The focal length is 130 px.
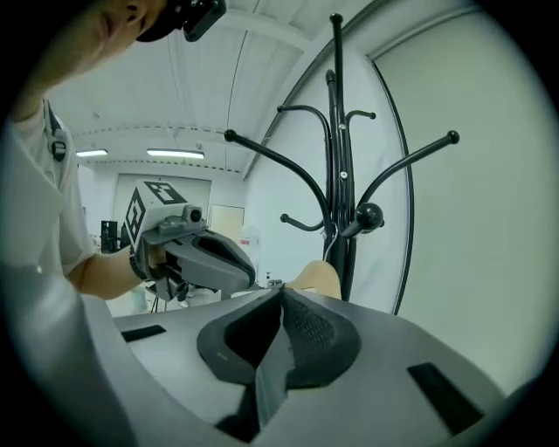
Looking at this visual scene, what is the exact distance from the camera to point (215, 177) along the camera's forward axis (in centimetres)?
393.5

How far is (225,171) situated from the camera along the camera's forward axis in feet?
13.38

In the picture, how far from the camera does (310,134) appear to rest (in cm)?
102.8

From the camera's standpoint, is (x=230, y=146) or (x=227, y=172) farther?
(x=227, y=172)

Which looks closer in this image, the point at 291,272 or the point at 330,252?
the point at 330,252

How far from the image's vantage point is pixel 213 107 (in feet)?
4.95

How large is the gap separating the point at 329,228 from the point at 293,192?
1055 millimetres

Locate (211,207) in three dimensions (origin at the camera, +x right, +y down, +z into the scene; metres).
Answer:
(-2.156, -0.469, 3.773)

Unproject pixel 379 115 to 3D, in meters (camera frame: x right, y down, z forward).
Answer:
(0.488, -0.534, 0.453)

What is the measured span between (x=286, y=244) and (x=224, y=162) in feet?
11.45

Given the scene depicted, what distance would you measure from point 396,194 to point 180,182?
4969 millimetres

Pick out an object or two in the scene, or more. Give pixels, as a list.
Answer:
- hanger [320,280]

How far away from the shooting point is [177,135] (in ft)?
6.01

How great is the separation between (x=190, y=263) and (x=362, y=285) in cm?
64.6

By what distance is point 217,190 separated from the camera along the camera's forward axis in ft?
13.00

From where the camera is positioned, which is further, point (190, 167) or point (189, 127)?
point (190, 167)

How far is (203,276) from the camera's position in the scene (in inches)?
4.65

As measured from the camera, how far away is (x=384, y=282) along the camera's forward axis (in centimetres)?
42.2
